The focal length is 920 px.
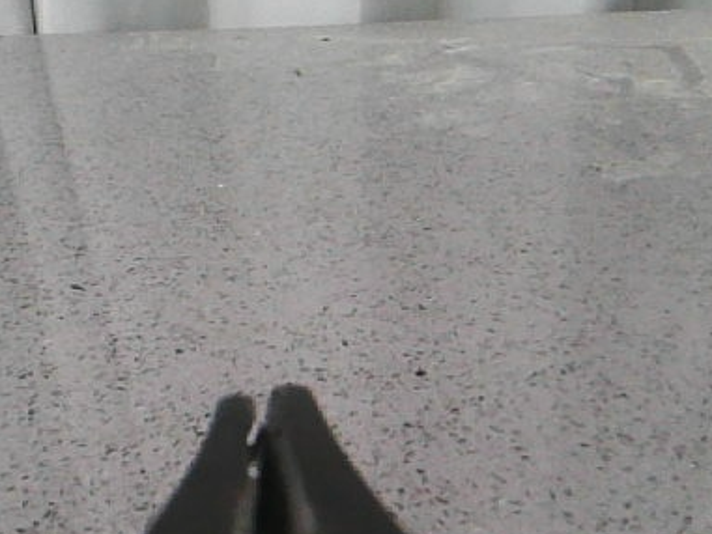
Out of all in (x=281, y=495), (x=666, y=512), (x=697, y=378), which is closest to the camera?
(x=281, y=495)

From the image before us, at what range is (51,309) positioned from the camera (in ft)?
1.010

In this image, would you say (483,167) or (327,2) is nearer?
(483,167)

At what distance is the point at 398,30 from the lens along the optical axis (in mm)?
629

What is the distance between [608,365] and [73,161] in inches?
10.29

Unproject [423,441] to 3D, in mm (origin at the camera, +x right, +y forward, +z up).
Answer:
(18, 253, -46)

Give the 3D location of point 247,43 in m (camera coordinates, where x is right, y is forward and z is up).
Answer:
(-0.072, 0.603, 0.149)

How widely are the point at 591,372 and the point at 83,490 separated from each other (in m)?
0.149

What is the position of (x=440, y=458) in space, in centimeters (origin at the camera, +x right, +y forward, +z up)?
(2.1, 24.7, -5.0)

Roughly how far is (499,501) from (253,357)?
88 mm

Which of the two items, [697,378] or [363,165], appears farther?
[363,165]

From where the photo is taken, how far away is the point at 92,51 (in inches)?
23.26

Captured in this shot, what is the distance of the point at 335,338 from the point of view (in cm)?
29.5

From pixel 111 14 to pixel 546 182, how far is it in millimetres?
367

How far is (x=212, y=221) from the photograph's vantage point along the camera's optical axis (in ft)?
1.209

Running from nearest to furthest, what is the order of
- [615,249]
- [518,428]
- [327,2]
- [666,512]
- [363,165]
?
[666,512], [518,428], [615,249], [363,165], [327,2]

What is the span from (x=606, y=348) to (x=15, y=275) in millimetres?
204

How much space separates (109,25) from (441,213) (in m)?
0.363

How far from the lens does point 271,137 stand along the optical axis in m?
0.454

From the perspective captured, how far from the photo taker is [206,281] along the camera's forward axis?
326 mm

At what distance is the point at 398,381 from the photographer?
27.6 centimetres

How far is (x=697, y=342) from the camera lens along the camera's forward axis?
0.978ft
